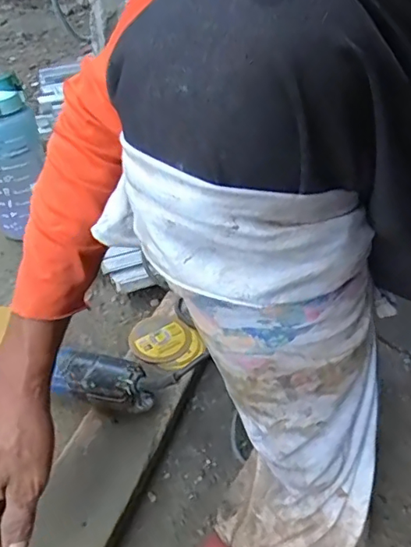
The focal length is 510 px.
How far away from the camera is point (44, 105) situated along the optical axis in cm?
106.8

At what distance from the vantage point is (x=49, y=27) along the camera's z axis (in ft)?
7.12

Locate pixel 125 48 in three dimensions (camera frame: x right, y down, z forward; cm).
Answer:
(-3.5, -9.8, 21.7)

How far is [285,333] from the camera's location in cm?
30.0

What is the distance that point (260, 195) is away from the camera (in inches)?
8.18

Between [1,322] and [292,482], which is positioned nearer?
[292,482]

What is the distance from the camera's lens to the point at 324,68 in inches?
7.17

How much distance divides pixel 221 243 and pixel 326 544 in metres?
0.35

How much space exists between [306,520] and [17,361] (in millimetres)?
288

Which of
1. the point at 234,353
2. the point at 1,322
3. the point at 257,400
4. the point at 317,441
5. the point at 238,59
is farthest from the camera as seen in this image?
the point at 1,322

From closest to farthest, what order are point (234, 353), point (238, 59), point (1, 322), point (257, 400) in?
point (238, 59) → point (234, 353) → point (257, 400) → point (1, 322)

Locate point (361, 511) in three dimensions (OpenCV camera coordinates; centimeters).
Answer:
(13.0, 19.8, 44.7)

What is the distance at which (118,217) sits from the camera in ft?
1.11

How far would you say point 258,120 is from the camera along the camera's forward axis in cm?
18.8

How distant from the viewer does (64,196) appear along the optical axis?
1.304 feet

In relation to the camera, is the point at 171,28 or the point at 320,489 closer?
the point at 171,28

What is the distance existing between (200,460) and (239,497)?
8.2 centimetres

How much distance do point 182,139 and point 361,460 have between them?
1.131ft

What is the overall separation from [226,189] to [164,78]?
0.05 metres

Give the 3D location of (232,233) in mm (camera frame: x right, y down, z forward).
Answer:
(11, -17, 218)

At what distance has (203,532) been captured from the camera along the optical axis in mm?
564

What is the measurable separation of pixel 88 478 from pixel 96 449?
0.03 meters

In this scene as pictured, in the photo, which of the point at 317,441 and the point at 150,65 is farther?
the point at 317,441
